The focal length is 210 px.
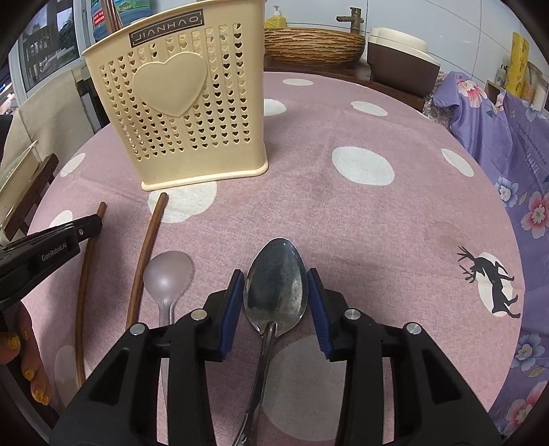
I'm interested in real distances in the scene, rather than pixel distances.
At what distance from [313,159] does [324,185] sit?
39 millimetres

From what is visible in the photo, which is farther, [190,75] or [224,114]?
[224,114]

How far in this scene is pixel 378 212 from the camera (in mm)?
162

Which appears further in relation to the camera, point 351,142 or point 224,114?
point 351,142

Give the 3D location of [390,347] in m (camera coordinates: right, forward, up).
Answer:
(0.045, 0.063, -0.049)

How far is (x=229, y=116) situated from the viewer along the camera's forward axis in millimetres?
143

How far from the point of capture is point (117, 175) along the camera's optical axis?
20.6 cm

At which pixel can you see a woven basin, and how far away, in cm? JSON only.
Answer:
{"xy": [314, 43], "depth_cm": 45.6}

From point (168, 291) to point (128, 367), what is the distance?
0.081 m

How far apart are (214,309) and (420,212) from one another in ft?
0.604

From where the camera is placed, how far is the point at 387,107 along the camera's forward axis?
32.7 cm

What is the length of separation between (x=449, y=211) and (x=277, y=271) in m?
0.187

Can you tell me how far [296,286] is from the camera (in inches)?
4.42

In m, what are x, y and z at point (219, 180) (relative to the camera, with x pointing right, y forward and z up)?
(-0.052, 0.189, 0.038)

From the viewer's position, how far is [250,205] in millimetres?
167

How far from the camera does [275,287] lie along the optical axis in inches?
4.42

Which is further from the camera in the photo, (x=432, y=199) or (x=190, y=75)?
(x=432, y=199)

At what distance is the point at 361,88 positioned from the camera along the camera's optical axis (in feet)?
1.316
